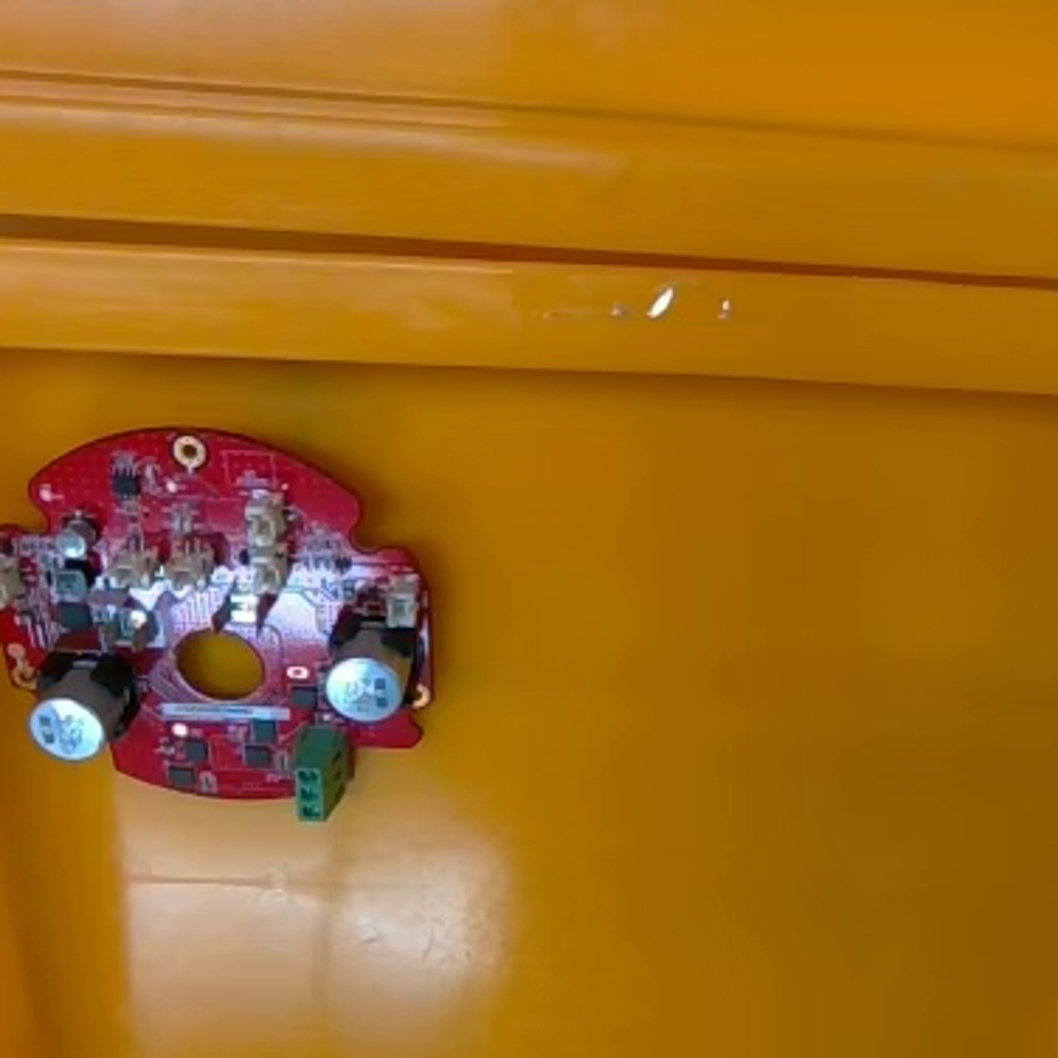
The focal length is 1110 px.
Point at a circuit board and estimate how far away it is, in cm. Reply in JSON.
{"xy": [133, 552], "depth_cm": 22.2}
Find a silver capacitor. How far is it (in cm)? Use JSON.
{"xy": [367, 676], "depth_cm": 22.0}
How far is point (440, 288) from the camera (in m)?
0.156
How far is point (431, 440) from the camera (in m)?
0.226
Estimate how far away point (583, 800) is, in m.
0.261
